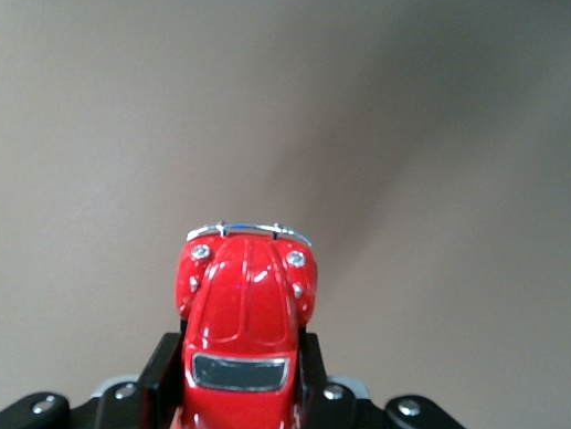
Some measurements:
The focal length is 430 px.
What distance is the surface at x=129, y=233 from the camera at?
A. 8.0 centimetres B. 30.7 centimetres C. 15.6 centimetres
B.
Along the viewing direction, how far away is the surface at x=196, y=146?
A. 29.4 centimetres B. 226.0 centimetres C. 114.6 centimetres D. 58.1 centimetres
A.
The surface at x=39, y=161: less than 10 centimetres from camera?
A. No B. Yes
A.
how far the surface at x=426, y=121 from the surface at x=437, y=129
1.1 centimetres.
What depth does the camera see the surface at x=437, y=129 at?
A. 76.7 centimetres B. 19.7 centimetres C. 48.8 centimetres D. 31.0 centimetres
D.
